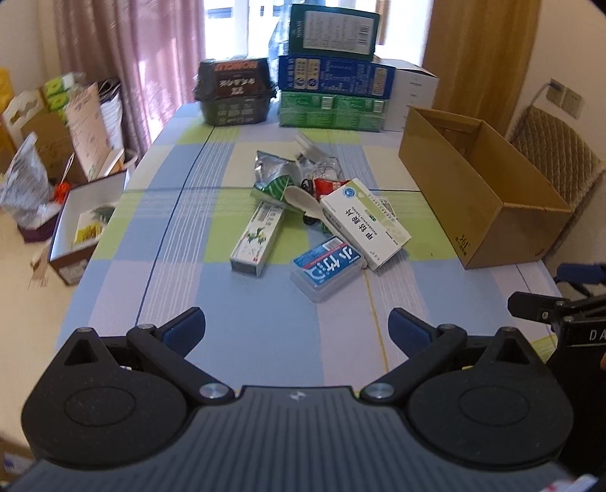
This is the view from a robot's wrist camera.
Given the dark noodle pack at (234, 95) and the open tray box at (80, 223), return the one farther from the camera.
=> I'd go with the open tray box.
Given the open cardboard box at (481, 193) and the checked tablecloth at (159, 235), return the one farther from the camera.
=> I'd go with the checked tablecloth.
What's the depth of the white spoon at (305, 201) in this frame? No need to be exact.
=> 40 centimetres or so.
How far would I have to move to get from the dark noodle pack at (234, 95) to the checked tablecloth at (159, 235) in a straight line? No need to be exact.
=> About 38 centimetres apart.
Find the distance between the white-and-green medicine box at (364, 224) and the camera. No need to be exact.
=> Roughly 37 centimetres from the viewpoint.
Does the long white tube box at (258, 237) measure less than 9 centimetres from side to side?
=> yes
